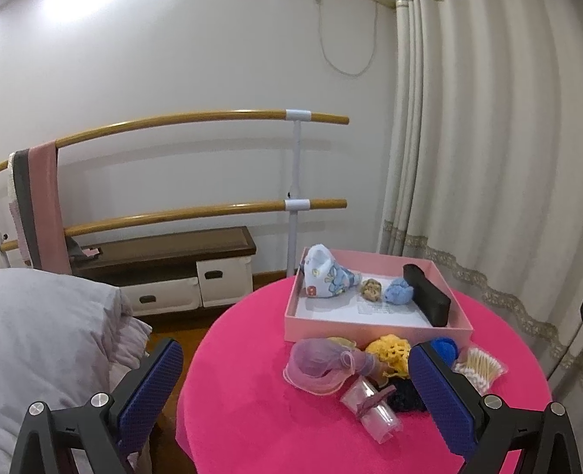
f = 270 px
Input: distance from camera to the surface at (115, 94)?
a) 45.8 inches
b) 99.3 inches
Output: a
Input: Looking from the camera, how much further away is the surface at (319, 220) than the surface at (117, 348)?
a) 53.6 inches
b) 32.8 inches
Output: a
Input: Find out if the surface at (90, 197) is farther than 100 inches from the camera
a) Yes
b) No
Output: b
Input: The surface at (100, 372) closer than 30 inches to the lens?
a) Yes
b) No
Output: a
